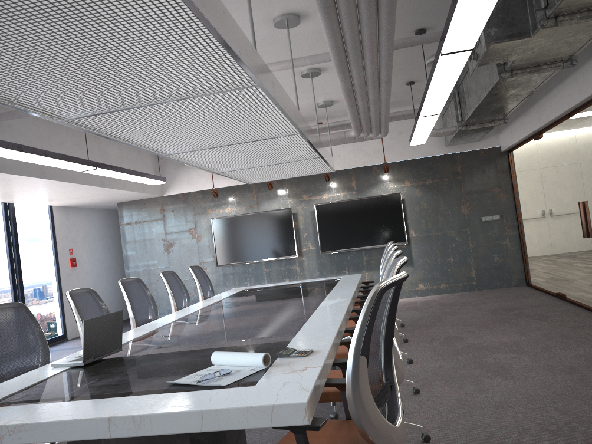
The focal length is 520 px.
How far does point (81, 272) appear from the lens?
10563 millimetres

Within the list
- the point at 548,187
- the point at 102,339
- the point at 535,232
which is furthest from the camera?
the point at 535,232

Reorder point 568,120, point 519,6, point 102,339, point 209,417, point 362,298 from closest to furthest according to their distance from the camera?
point 209,417, point 102,339, point 519,6, point 362,298, point 568,120

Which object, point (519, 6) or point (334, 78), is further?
point (334, 78)

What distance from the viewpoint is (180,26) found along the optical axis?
2222 millimetres

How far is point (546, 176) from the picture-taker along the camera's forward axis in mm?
7548

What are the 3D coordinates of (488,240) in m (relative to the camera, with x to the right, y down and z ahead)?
(3.48, 0.33, 9.45)

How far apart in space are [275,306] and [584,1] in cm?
342

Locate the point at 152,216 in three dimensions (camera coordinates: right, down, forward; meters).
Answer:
(-2.89, -0.11, 10.51)

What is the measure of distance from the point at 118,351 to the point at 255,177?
439cm

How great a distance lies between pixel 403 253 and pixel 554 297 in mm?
2712

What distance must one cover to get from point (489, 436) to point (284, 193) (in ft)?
23.7

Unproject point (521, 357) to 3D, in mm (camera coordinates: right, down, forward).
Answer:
(2088, 1256, 4848)

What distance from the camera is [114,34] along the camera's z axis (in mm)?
2212

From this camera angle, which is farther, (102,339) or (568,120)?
(568,120)

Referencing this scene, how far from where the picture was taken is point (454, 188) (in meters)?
9.56

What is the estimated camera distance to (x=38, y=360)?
3782mm

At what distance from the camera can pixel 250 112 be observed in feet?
12.6

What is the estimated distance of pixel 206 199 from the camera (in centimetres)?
1032

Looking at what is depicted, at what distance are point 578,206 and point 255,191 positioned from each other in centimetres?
568

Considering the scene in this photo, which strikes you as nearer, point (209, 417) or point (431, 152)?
point (209, 417)

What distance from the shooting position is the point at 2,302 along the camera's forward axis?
8.46m

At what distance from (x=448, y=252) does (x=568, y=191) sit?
10.00 feet
